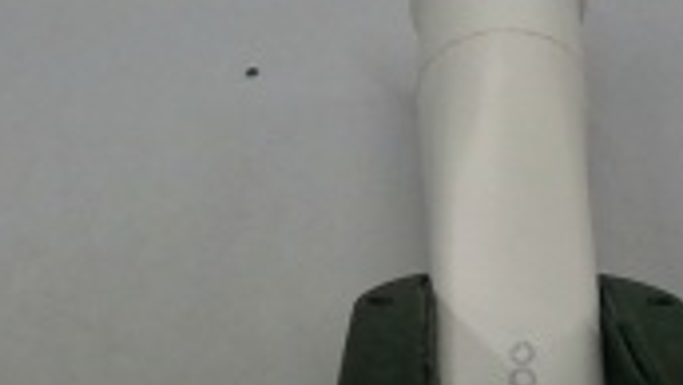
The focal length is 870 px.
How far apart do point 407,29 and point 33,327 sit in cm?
8.1

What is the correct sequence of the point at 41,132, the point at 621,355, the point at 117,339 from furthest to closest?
the point at 41,132, the point at 117,339, the point at 621,355

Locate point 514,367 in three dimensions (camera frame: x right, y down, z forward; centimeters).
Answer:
(1.6, 1.6, 7.8)

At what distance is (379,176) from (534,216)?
59 mm

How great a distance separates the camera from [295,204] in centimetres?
14.1

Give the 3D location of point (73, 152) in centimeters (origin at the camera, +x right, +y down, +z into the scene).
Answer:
(-4.4, -0.6, 15.3)

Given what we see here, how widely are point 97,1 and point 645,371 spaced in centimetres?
13.5

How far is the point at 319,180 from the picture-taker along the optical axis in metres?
0.14

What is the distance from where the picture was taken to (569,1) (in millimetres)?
102

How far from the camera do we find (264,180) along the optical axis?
0.474ft

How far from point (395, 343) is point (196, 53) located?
3.80 inches

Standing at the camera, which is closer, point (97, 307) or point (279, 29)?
point (97, 307)

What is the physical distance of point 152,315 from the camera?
13.2 cm

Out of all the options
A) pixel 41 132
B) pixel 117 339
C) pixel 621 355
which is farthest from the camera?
pixel 41 132

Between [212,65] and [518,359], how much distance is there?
9.9 cm

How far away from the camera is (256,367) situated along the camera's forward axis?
0.12m

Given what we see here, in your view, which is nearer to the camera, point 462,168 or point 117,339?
point 462,168

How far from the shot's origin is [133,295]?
5.29 inches

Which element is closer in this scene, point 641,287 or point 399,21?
point 641,287

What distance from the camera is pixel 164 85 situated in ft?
0.52

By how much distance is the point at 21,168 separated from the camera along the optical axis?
0.15 metres

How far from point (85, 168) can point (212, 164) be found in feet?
0.07

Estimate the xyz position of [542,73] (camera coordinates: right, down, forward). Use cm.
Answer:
(2.2, -1.3, 9.4)
